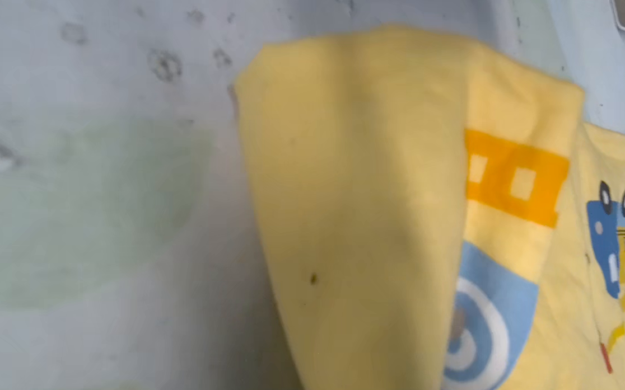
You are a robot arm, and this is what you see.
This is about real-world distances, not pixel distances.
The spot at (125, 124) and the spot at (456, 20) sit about 13 centimeters from each other.
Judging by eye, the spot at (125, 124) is 8 centimeters from the camera.
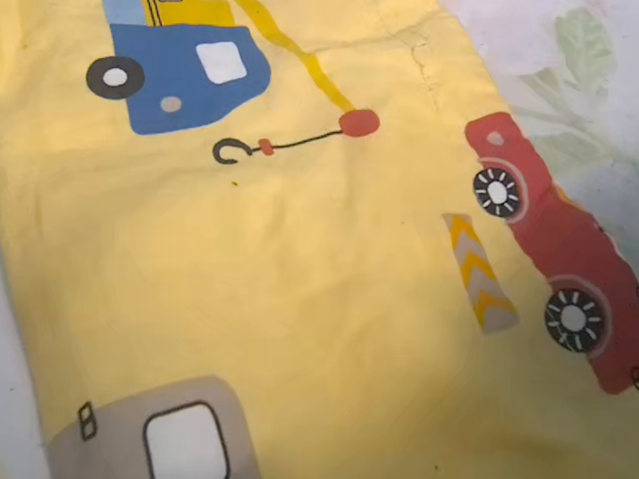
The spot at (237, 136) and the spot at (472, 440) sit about 11 centimeters from each other.
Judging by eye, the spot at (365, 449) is 15 centimeters from the camera.
